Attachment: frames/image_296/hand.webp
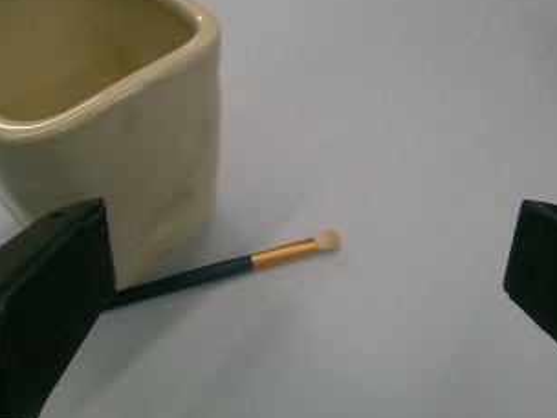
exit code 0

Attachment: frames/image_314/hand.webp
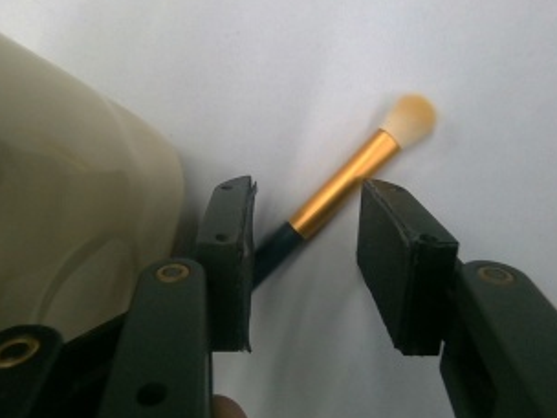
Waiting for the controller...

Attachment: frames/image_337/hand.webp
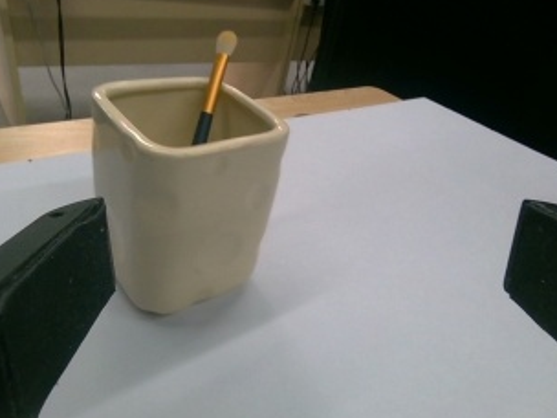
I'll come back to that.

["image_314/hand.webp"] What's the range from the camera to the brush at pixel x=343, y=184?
Along the camera's viewing axis, the brush at pixel x=343, y=184 is 4 inches out.

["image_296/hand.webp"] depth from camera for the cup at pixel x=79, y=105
The cup at pixel x=79, y=105 lies at roughly 4 inches from the camera.

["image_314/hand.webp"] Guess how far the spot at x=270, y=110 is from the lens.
Measured from the camera, the spot at x=270, y=110 is 5 inches away.

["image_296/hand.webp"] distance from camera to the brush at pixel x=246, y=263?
The estimated depth of the brush at pixel x=246, y=263 from the camera is 8 inches.

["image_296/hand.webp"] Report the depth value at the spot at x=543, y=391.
From where the picture was taken, the spot at x=543, y=391 is about 7 inches away.

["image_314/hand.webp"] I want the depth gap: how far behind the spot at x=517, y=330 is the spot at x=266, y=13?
The range offset of the spot at x=266, y=13 beyond the spot at x=517, y=330 is 3 inches.

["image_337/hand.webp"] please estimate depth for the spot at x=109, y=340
Along the camera's viewing axis, the spot at x=109, y=340 is 8 inches out.

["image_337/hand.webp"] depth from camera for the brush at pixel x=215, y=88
The scene depth at the brush at pixel x=215, y=88 is 9 inches.

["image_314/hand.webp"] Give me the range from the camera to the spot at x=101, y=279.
From the lens, the spot at x=101, y=279 is about 3 inches away.

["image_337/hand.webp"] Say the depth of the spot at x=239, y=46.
Seen from the camera, the spot at x=239, y=46 lies at a depth of 70 inches.

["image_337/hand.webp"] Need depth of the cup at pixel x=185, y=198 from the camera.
Measured from the camera, the cup at pixel x=185, y=198 is 7 inches away.

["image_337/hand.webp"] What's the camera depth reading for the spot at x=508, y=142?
The spot at x=508, y=142 sits 23 inches from the camera.

